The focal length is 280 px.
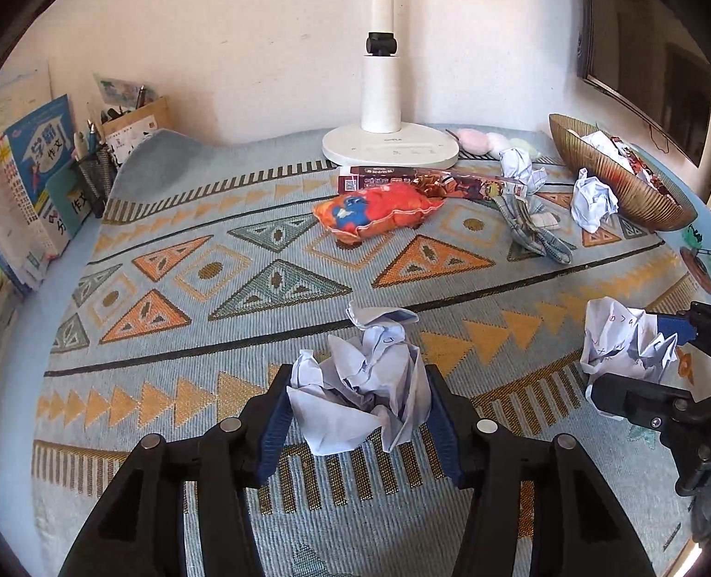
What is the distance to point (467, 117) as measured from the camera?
37.8cm

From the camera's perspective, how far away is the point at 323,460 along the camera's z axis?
0.333 ft

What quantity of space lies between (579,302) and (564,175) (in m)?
0.260

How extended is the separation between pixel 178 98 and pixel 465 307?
0.419m

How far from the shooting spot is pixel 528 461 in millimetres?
59

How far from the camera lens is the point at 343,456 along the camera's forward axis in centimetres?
10.3

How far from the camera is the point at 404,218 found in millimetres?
187

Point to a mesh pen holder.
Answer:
(98, 173)

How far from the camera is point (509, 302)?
15.5cm

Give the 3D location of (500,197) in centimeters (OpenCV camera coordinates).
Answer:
(12.1, -7.7, 20.7)

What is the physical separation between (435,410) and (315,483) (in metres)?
0.058

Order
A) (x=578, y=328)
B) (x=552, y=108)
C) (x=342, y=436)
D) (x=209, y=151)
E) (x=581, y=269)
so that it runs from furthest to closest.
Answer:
(x=552, y=108)
(x=209, y=151)
(x=581, y=269)
(x=578, y=328)
(x=342, y=436)

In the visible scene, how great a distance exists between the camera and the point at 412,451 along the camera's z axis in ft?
0.339

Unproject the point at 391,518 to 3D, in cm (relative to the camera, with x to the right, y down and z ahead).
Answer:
(1.5, 9.1, 8.4)

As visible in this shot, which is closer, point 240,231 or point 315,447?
point 315,447

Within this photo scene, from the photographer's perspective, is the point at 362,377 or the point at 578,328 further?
the point at 578,328

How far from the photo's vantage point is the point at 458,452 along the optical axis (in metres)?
0.066

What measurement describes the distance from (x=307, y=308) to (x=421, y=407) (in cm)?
8.7
